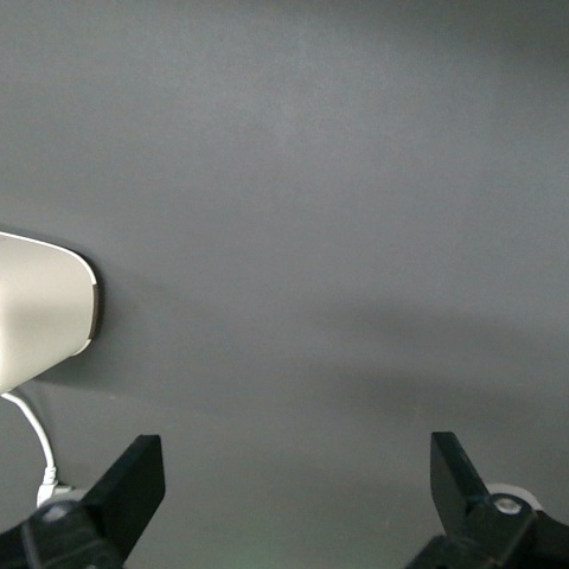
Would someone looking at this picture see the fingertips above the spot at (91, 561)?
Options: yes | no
yes
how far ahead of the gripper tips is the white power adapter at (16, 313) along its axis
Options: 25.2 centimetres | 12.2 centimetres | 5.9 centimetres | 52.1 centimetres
25.2 centimetres
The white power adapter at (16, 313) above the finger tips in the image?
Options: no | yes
yes
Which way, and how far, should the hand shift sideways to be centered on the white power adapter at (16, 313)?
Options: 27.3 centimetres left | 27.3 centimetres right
27.3 centimetres left
